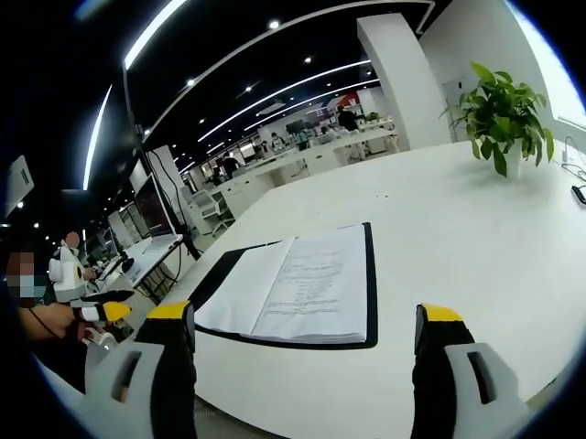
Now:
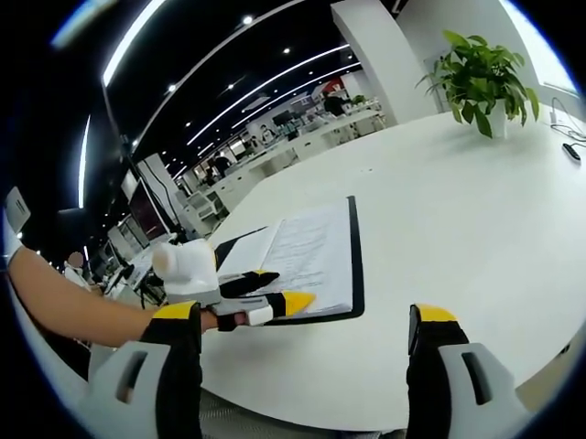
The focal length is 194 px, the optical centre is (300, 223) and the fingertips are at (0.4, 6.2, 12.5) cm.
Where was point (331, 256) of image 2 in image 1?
[347, 284]
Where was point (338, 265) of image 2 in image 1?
[353, 294]
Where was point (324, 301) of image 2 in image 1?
[338, 329]
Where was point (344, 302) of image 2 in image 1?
[358, 332]
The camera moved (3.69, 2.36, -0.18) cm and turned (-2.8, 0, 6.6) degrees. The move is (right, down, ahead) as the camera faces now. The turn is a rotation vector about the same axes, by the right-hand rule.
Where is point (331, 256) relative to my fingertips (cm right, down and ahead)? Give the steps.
In image 1: (347, 284)
Lens distortion: too large to triangulate
Depth by eye ≈ 31.2 cm
Right of the camera = (x - centre x) * depth / focal length = (331 - 300) * 31.2 / 194 = 5.0 cm
Down from the camera = (y - centre y) * depth / focal length = (256 - 223) * 31.2 / 194 = 5.3 cm
From the fingertips = (right, down, depth) - fingertips = (5.0, 5.3, 31.2) - (0.4, 6.2, 12.5) = (4.6, -0.9, 18.7) cm
Between the fingers? no
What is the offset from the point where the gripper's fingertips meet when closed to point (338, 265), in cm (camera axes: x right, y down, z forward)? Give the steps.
In image 1: (353, 294)
Lens distortion: too large to triangulate
Depth by eye ≈ 28.6 cm
Right of the camera ≈ 5.7 cm
Down from the camera ≈ 6.4 cm
From the fingertips = (right, down, depth) - fingertips = (5.7, 6.4, 28.6) - (0.4, 6.2, 12.5) = (5.3, 0.2, 16.1) cm
Between the fingers? no
